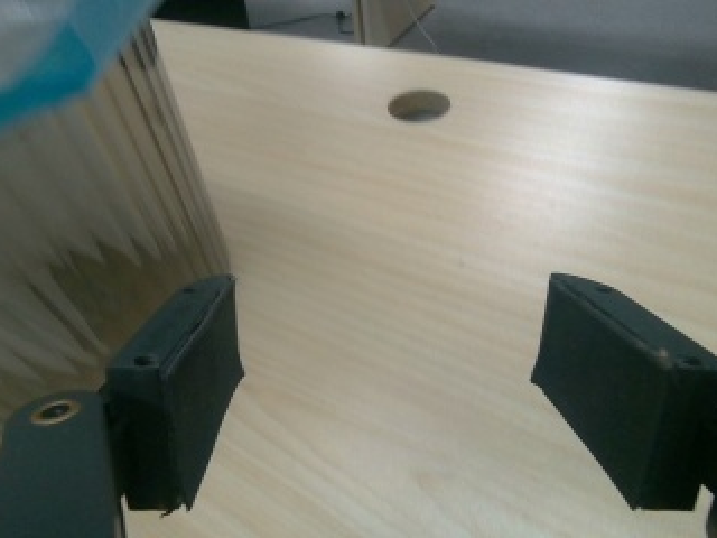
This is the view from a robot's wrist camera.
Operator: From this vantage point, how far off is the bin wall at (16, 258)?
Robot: Approximately 0.187 meters.
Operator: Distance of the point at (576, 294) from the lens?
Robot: Approximately 0.080 meters.
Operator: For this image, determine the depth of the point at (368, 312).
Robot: Approximately 0.261 meters.
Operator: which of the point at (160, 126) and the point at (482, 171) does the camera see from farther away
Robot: The point at (482, 171).
